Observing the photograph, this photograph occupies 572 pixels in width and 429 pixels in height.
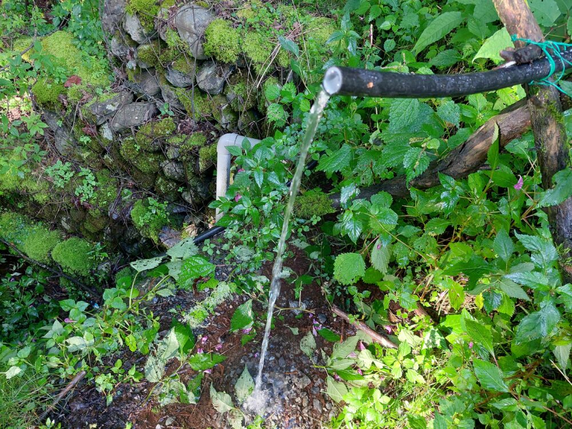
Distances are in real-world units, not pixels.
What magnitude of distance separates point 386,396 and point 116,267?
10.6ft

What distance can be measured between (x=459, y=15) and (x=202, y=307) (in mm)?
2467

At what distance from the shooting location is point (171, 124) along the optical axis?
346 cm

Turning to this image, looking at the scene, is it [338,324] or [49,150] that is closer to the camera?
[338,324]

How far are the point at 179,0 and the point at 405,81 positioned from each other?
9.69ft

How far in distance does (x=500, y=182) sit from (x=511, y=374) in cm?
91

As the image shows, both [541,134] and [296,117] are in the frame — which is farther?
[296,117]

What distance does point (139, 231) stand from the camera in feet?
12.6

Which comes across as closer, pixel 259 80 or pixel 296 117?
pixel 296 117

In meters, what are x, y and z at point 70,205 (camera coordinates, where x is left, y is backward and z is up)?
(2.39, -3.95, 0.10)

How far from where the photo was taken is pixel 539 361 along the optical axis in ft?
5.36

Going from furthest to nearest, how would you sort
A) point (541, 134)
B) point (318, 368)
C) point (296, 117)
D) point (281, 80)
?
point (281, 80), point (296, 117), point (318, 368), point (541, 134)

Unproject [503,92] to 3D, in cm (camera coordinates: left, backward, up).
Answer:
(-125, -204, 70)

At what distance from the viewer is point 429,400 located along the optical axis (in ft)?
5.93

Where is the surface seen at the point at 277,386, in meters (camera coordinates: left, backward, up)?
(0.05, -1.93, -0.93)

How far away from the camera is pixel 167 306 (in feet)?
7.43

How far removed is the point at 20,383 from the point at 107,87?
2892 mm

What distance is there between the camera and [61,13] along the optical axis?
3.97 metres

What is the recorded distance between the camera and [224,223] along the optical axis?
2.27 metres

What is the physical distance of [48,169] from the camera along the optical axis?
386 centimetres

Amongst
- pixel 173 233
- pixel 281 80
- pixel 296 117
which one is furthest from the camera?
pixel 173 233

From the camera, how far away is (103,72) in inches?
148

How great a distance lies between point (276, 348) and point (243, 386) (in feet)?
0.90
